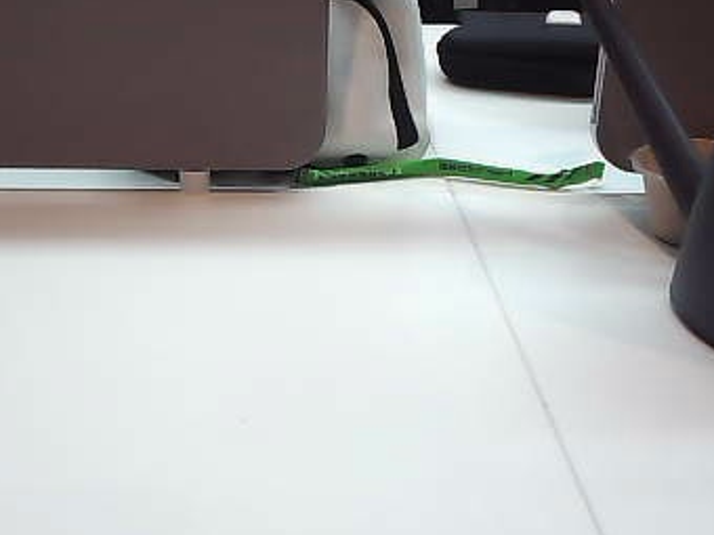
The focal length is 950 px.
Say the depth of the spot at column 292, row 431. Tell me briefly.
0.438 m from the camera.
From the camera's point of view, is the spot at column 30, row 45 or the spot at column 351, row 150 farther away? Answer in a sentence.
The spot at column 351, row 150, it's more distant.
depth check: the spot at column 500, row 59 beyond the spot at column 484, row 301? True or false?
true
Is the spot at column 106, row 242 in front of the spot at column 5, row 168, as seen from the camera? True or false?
true
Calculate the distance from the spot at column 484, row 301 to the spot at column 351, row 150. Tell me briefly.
Straight line: 0.237 m.
